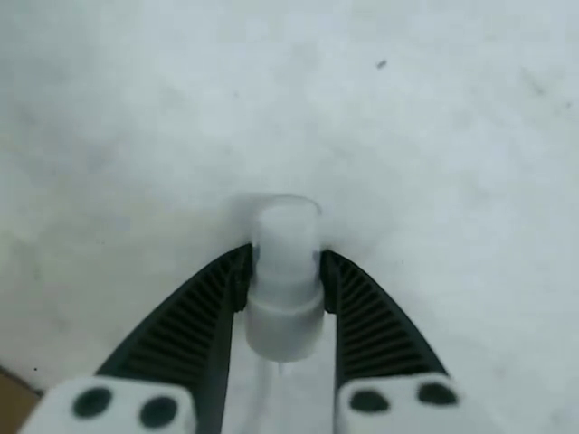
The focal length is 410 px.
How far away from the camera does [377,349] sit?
9.2cm

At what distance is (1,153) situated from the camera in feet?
0.422

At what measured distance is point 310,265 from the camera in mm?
129

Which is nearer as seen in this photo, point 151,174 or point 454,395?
point 454,395

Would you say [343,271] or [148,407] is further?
[343,271]

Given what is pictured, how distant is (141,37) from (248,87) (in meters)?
0.031

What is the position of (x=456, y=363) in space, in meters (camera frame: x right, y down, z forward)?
(0.070, 0.065, 0.183)

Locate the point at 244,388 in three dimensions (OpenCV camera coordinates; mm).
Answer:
(-24, 75, 179)

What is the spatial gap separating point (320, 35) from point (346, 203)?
2.14 inches

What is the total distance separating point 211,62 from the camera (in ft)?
0.381

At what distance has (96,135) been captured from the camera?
0.126m

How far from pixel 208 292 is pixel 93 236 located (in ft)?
0.202

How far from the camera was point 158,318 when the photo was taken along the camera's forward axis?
98 mm

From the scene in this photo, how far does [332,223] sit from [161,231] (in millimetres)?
61

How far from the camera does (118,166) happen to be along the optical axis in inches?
5.19

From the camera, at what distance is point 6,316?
16.3cm

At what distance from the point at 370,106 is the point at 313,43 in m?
0.025

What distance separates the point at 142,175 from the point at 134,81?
0.030m

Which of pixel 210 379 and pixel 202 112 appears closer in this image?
pixel 210 379

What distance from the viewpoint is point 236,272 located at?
123mm

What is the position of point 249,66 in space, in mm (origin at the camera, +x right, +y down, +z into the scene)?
(-14, -43, 117)
